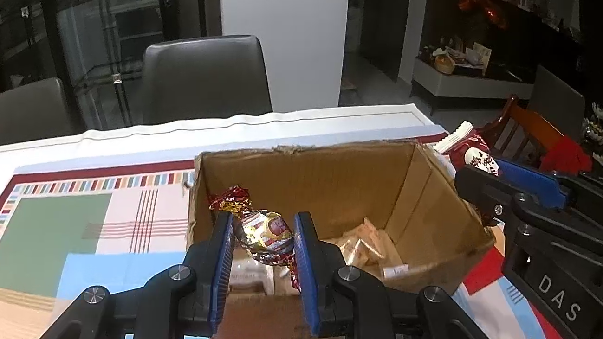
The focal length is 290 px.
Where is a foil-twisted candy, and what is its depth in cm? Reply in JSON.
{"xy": [262, 233], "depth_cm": 11.8}
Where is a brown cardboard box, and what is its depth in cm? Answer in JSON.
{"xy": [394, 184], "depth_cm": 30.4}
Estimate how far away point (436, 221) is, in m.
0.245
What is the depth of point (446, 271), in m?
0.160
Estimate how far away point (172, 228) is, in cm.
37.0
